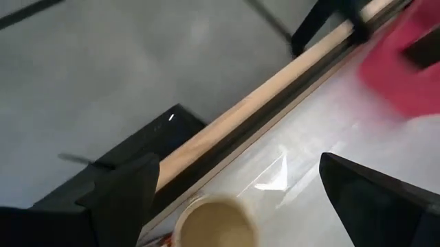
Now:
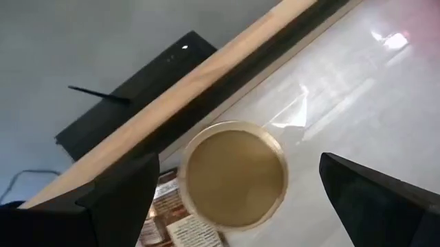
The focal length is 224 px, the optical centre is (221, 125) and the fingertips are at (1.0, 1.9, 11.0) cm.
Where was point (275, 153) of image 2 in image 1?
[250, 225]
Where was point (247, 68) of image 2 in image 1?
[229, 143]
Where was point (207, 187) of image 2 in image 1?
out of view
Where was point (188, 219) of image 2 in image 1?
out of view
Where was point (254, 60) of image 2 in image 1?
[234, 135]
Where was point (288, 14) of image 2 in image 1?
[258, 101]
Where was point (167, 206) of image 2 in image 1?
out of view
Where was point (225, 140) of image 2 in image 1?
[208, 213]
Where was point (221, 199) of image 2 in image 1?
out of view
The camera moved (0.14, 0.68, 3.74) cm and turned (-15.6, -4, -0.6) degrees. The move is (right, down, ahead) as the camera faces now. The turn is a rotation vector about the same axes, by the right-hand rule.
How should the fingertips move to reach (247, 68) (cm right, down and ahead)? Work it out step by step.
Same point in image 1: (229, 143)
Lens distortion: small
With the camera's turn undone = (229, 143) rotated by (15.6, 4, 0.6) degrees = (245, 82)
Parallax in y = 82 - 68 = 14 px
Pixels from centre = 82 - 125 = -43 px
Depth = (focal length * move down - pixels from centre * move ahead) / parallax = (224 * 0.68 - (-43) * 3.74) / 14 = (152.32 - (-160.82)) / 14 = 313.14 / 14 = 22.4 cm
Right of the camera = (x - centre x) * depth / focal length = (247 - 221) * 22.4 / 224 = 2.6 cm
Down from the camera = (y - centre y) * depth / focal length = (68 - 125) * 22.4 / 224 = -5.7 cm
From the fingertips = (right, down, depth) - fingertips = (2.6, -5.7, 22.4) - (1.0, 1.9, 11.0) = (1.6, -7.6, 11.4) cm
Between the fingers? no
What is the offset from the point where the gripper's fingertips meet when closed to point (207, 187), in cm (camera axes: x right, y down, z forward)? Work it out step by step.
Same point in image 1: out of view, so can't triangulate
Depth by eye ~ 11.7 cm
Right of the camera = (x - centre x) * depth / focal length = (207 - 221) * 11.7 / 224 = -0.7 cm
Down from the camera = (y - centre y) * depth / focal length = (187 - 125) * 11.7 / 224 = 3.2 cm
From the fingertips = (right, down, depth) - fingertips = (-0.7, 3.2, 11.7) - (1.0, 1.9, 11.0) = (-1.7, 1.3, 0.7) cm
Between the fingers? maybe
